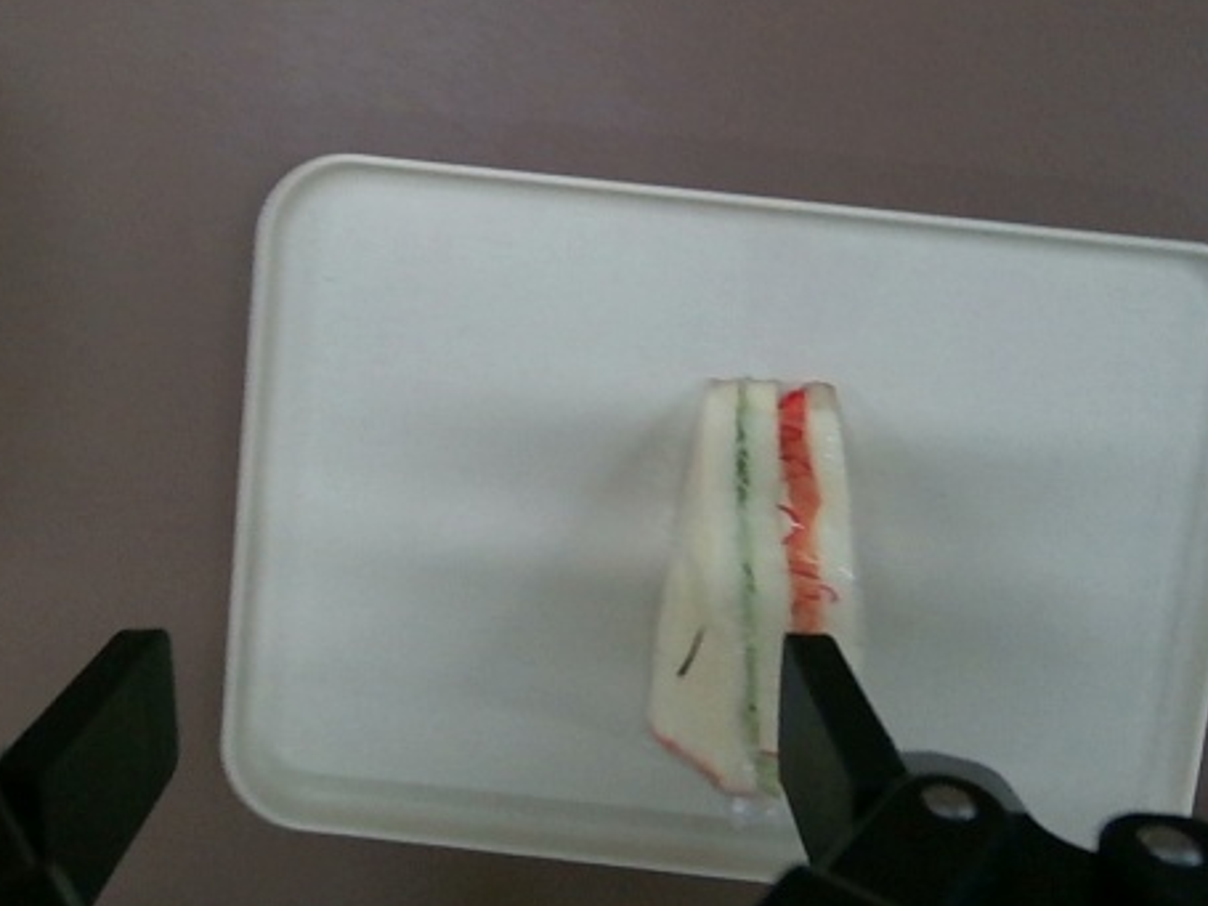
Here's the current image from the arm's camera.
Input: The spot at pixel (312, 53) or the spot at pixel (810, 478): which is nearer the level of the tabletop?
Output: The spot at pixel (312, 53)
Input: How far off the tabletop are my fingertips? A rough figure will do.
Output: Approx. 0.23 m
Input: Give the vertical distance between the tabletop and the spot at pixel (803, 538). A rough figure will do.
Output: Approx. 0.04 m
